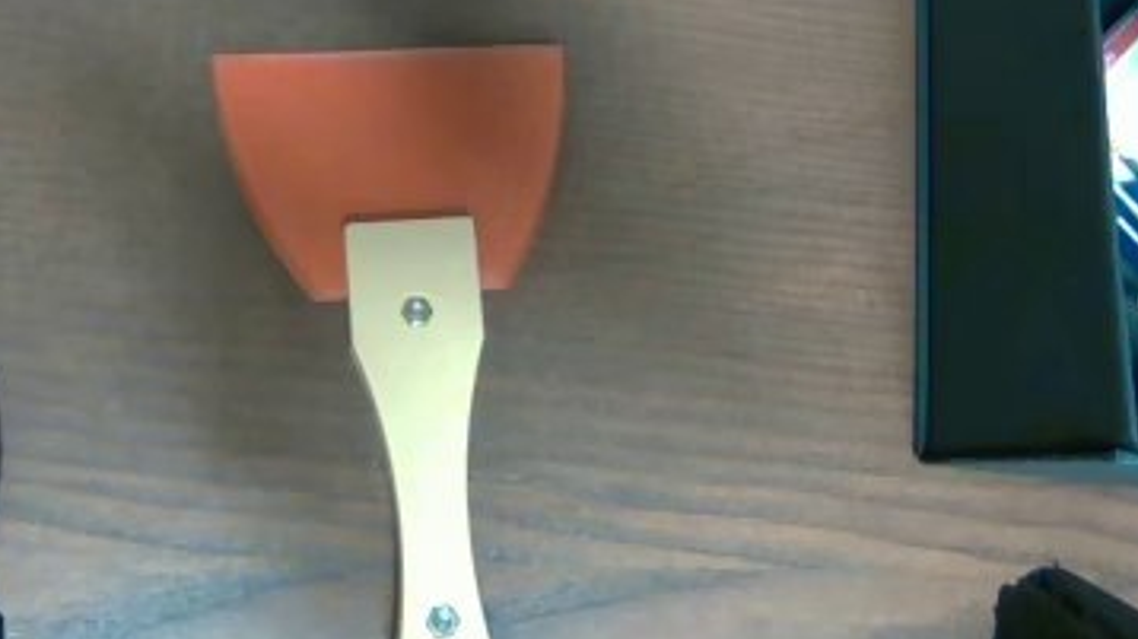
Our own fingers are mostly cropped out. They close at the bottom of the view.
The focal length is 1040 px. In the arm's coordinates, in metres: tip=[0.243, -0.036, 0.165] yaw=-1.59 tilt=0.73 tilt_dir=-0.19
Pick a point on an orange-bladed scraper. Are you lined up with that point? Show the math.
Orange-bladed scraper: pixel (389, 141)
Spot straight below the gripper: (388, 562)
Error right in the picture ≈ -0.004 m
Error up in the picture ≈ 0.109 m
Picture right, in the arm's axes = (cos(yaw), sin(yaw)) = (cos(-1.59), sin(-1.59)) = (-0.019, -1.000)
Picture up, in the arm's axes = (-sin(yaw), cos(yaw)) = (1.000, -0.019)
Move = error right · picture right + error up · picture up = -0.004 · (-0.019, -1.000) + 0.109 · (1.000, -0.019) = (0.109, 0.002) m
Goal = tip + move = (0.243, -0.036) + (0.109, 0.002) = (0.352, -0.034) m
Distance to move = √(0.109² + 0.002²) = 0.109 m
Lined up (within 0.02 m)? 0.109 ≥ 0.02, so no
